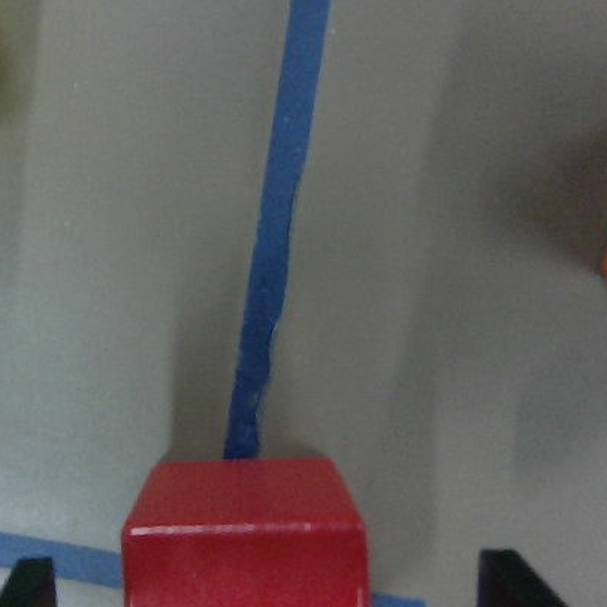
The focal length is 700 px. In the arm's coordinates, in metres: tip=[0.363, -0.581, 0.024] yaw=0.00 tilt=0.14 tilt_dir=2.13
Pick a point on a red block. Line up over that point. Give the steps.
Red block: at (245, 550)
Where the gripper would land: (262, 568)
Error right in the picture ≈ -0.003 m
Error up in the picture ≈ 0.012 m
Picture right, in the arm's axes = (cos(yaw), sin(yaw)) = (cos(0.00), sin(0.00)) = (1.000, 0.000)
Picture up, in the arm's axes = (-sin(yaw), cos(yaw)) = (0.000, 1.000)
Move = error right * picture right + error up * picture up = -0.003 * (1.000, 0.000) + 0.012 * (0.000, 1.000) = (-0.003, 0.012) m
Target = tip + move = (0.363, -0.581) + (-0.003, 0.012) = (0.360, -0.569) m
Distance to move = sqrt((-0.003)^2 + 0.012^2) = 0.012 m
Lined up to begin with (within 0.02 m)? 0.012 < 0.02, so yes
